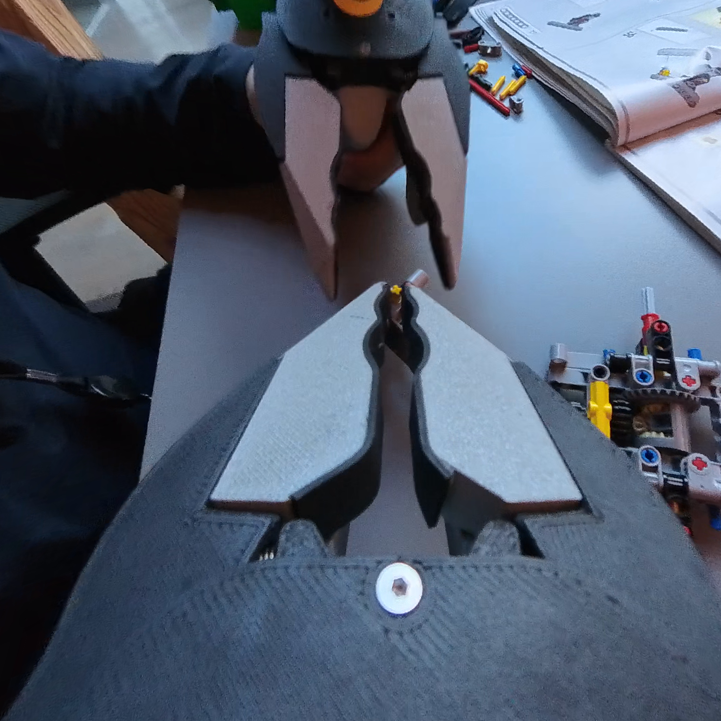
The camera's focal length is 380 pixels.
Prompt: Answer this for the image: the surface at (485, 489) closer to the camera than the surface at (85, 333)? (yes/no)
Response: Yes.

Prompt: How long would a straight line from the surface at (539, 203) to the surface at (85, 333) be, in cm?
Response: Around 38.0 cm.

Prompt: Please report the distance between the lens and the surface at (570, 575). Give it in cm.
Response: Around 5.2 cm.

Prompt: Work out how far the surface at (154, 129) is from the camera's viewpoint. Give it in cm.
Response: Around 30.9 cm.

